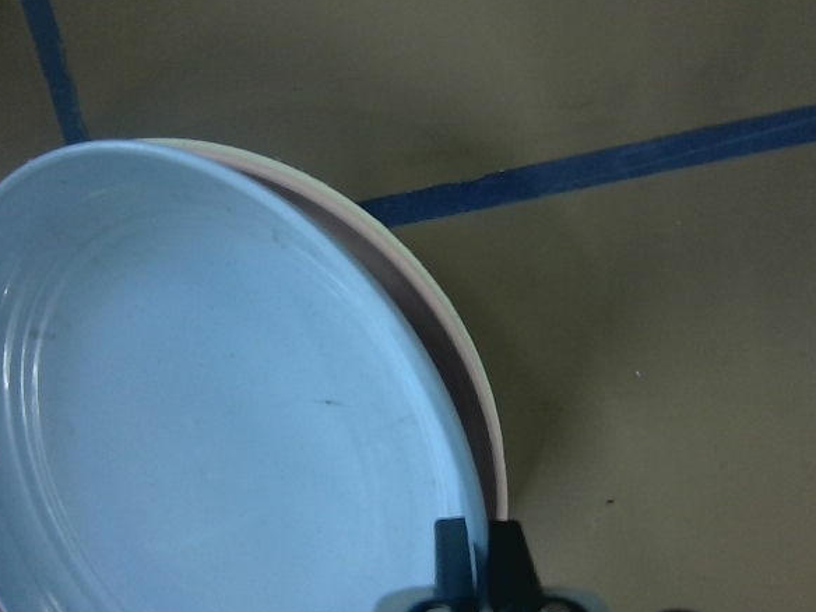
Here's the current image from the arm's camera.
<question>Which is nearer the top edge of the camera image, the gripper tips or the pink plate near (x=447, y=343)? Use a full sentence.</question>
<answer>The pink plate near (x=447, y=343) is closer to the top edge than the gripper tips.</answer>
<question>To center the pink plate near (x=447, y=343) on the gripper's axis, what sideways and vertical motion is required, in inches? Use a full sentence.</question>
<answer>To line the gripper up with the pink plate near (x=447, y=343) in its own frame, it should move 0.3 in to the left and 2.0 in up.</answer>
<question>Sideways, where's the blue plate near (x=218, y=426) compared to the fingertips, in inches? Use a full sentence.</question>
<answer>The TCP must translate sideways to align with the blue plate near (x=218, y=426), by 3.2 in to the left.</answer>
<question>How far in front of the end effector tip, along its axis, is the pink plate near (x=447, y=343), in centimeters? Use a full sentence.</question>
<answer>The gripper's remaining advance to be level with the pink plate near (x=447, y=343) is 3.4 cm.</answer>
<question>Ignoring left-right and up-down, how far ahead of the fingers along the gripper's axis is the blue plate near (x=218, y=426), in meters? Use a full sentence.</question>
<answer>Along the gripper's pointing direction, the blue plate near (x=218, y=426) lies ahead of the fingertips by 0.054 m.</answer>
